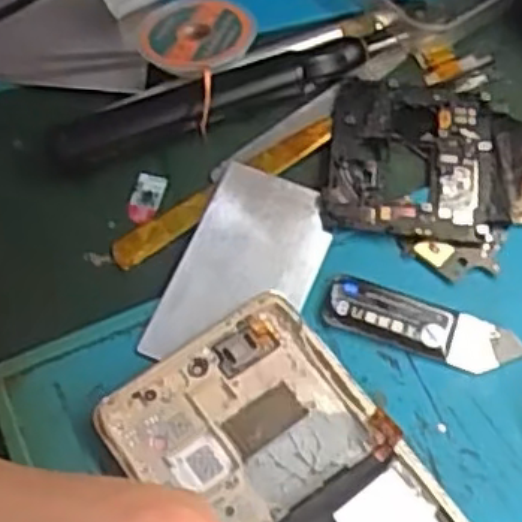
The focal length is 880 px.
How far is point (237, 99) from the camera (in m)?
0.321
